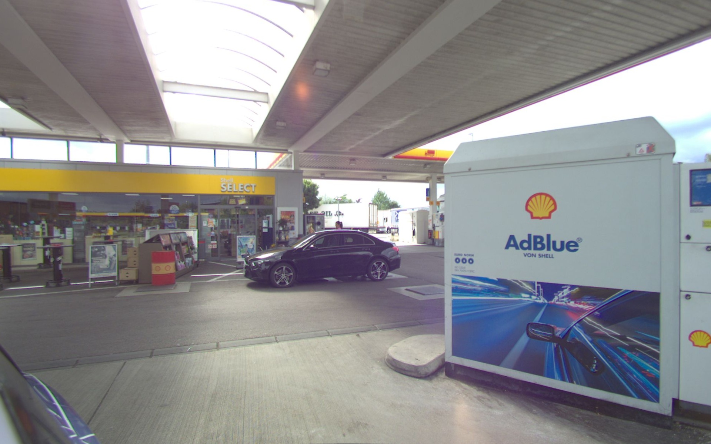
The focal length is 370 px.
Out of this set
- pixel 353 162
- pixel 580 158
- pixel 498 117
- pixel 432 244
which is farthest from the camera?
pixel 432 244

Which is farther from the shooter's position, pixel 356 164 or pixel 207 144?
pixel 356 164

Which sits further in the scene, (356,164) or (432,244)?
(432,244)

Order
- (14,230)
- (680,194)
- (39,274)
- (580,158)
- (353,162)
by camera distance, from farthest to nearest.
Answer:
(353,162)
(14,230)
(39,274)
(580,158)
(680,194)

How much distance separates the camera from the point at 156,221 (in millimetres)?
22331

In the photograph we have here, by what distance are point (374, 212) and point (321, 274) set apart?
35.6m

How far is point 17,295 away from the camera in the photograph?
9.27 meters

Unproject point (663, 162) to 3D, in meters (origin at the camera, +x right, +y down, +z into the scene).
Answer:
(2.28, -0.41, 2.68)

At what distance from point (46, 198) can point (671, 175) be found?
2142 centimetres

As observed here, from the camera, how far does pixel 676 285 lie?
2.59m

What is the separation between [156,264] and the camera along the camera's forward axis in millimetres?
9789

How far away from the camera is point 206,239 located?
16365mm

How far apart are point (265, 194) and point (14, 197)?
31.6 feet

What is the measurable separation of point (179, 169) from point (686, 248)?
16.2 meters

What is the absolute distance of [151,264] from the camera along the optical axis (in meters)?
9.93

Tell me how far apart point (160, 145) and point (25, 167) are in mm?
4596

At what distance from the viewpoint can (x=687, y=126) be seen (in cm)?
255

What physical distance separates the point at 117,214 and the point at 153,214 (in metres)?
3.43

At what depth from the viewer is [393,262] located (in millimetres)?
10613

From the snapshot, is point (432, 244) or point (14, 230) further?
point (432, 244)

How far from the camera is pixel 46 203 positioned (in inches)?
687

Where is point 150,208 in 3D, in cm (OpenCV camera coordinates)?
(-1205, -70, 2234)

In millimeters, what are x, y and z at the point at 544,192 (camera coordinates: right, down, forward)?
(1649, -236, 3139)
